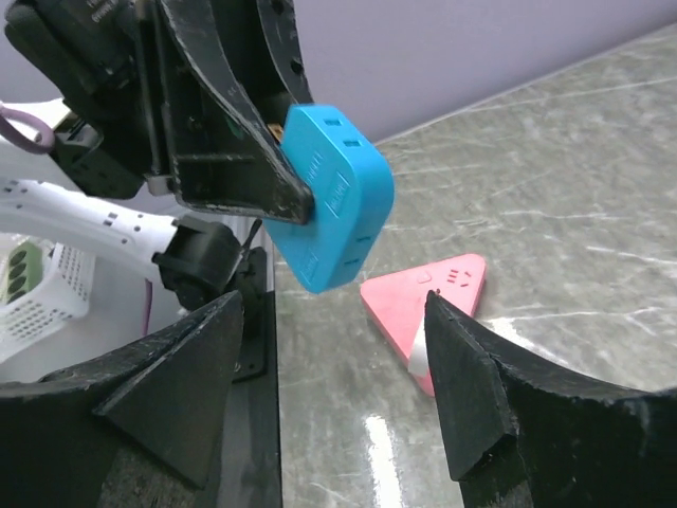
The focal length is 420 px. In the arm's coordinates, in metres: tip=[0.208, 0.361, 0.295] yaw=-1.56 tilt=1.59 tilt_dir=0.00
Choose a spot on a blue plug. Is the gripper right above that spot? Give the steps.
Blue plug: pixel (346, 174)
Going straight down, the gripper lands at: (459, 481)
Offset right in the image ≈ 0.018 m, after correcting for the viewing angle (in raw pixels, the point is left of the landing spot)
Offset up in the image ≈ 0.027 m
Image right, in the arm's axes = (cos(yaw), sin(yaw)) = (cos(-1.56), sin(-1.56)) = (0.011, -1.000)
Image up, in the arm's axes = (-sin(yaw), cos(yaw)) = (1.000, 0.011)
Move = offset right * image right + offset up * image up = 0.018 * (0.011, -1.000) + 0.027 * (1.000, 0.011) = (0.027, -0.018) m
Goal = tip + move = (0.208, 0.361) + (0.027, -0.018) = (0.235, 0.343) m
Distance to move = sqrt(0.027^2 + (-0.018)^2) = 0.032 m
Lined up (within 0.02 m)? 0.032 >= 0.02, so no
